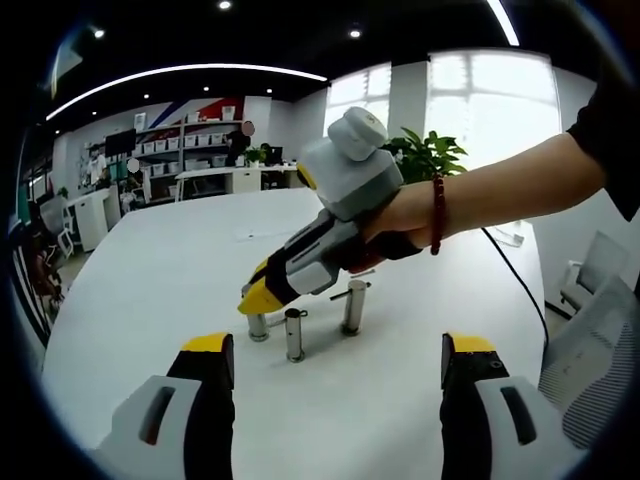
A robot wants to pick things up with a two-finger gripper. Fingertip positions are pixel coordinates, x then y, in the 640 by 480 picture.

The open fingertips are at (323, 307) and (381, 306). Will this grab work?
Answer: Yes

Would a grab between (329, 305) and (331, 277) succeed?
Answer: No

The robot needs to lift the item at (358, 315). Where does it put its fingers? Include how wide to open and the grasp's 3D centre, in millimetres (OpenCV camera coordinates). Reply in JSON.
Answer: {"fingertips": [[332, 306], [374, 308]], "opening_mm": 47, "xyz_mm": [23, 70, 223]}

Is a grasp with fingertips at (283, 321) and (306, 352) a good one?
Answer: Yes

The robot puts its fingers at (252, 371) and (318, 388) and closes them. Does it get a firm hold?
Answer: No

